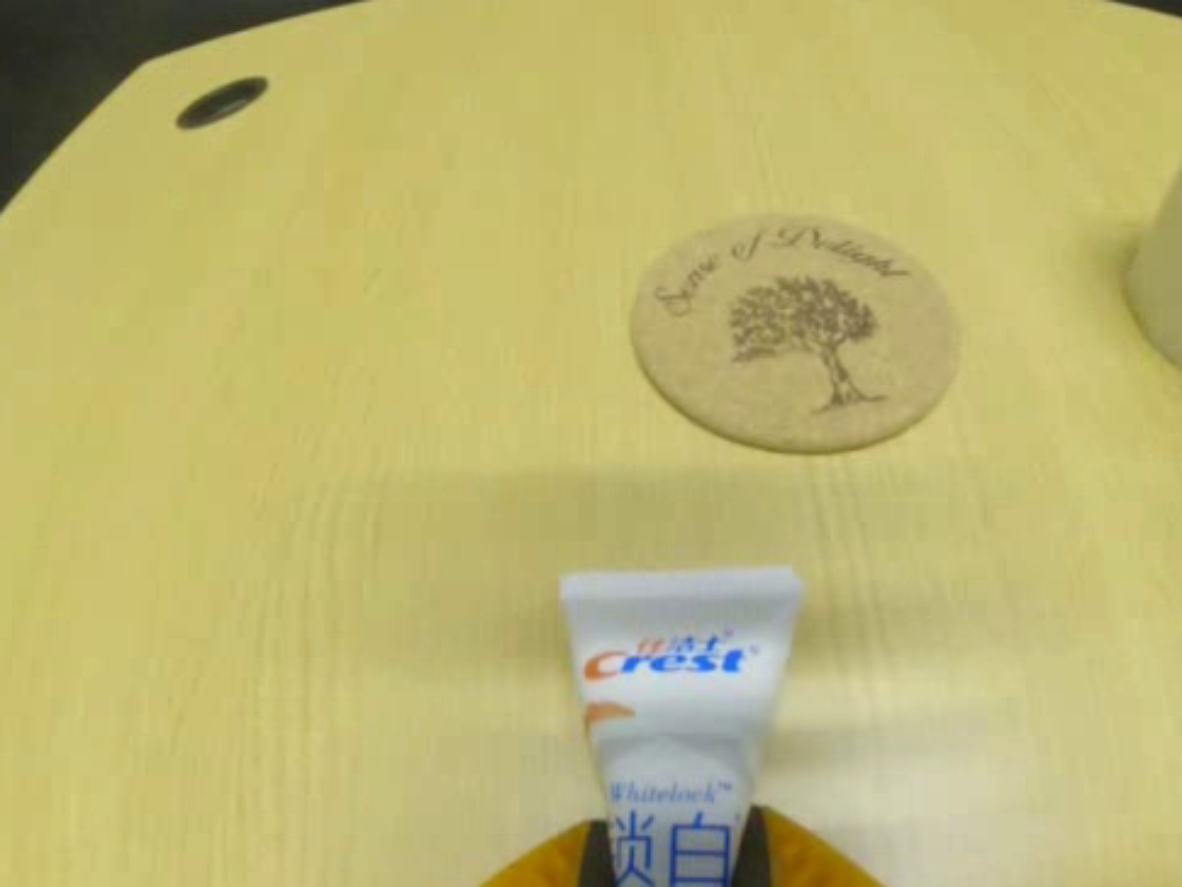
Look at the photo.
For a narrow frame that holds only half the photo, left or right, which half should go in so the coaster @ x=788, y=308 is included?
Right.

The coaster @ x=788, y=308 would fall on which page of a book spread, right or left, if the image is printed mirrored?
Left.

